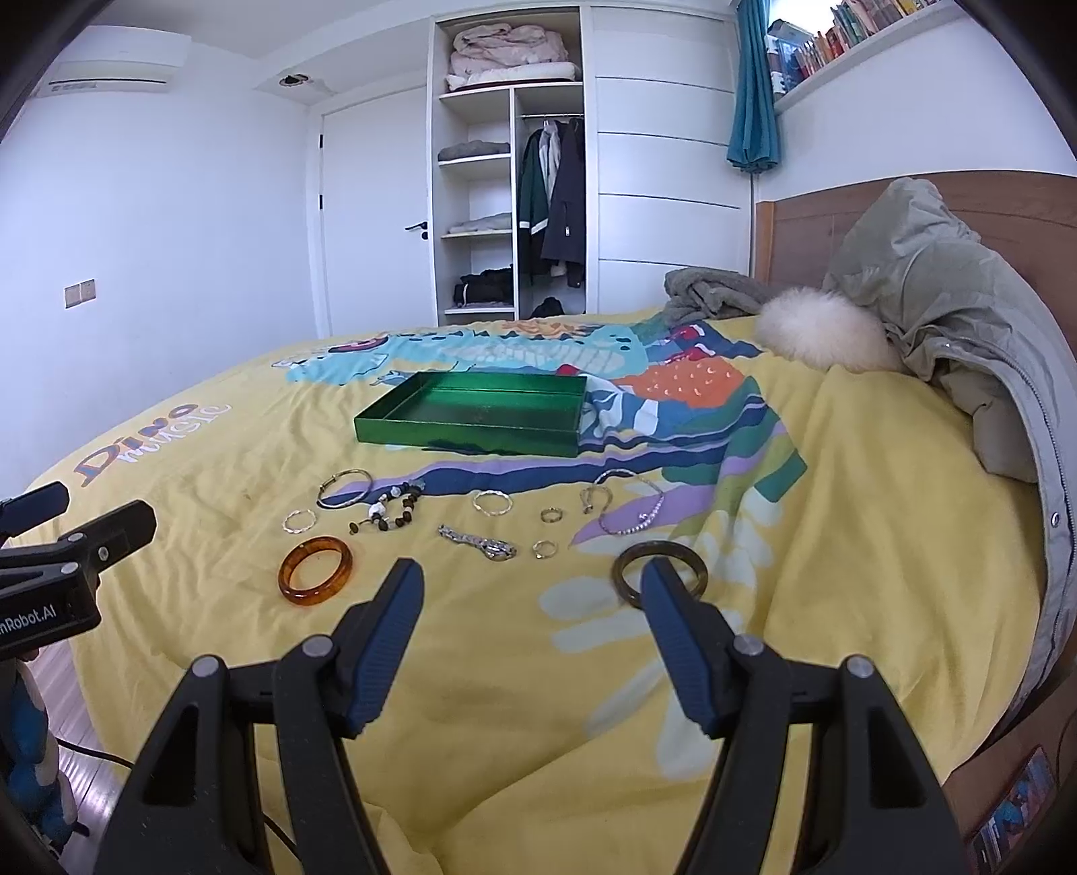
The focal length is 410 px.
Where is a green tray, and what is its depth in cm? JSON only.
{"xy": [465, 411], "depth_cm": 62.3}
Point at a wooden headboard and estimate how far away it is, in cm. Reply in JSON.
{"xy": [809, 229], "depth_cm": 89.9}
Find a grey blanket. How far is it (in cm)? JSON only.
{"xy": [701, 293], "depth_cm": 91.5}
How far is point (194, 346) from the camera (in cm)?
153.5
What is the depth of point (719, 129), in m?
1.244
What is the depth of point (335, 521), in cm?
38.8
